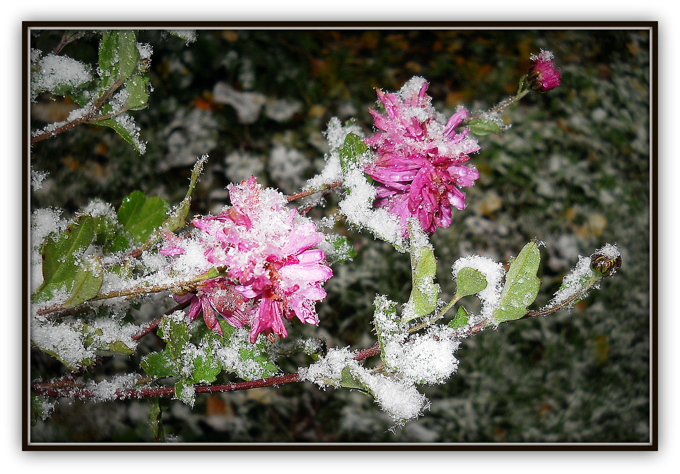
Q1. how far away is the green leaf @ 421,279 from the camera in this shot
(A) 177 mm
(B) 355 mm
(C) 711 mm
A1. (A)

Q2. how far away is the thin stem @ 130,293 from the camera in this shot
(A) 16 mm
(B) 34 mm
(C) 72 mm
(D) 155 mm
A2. (D)

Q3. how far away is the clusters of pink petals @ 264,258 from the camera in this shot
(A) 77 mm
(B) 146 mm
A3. (B)

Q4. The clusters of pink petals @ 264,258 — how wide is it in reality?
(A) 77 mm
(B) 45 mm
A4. (B)

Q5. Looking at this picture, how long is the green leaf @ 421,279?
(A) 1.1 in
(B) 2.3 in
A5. (A)

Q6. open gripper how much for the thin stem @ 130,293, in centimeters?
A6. 0.2 cm

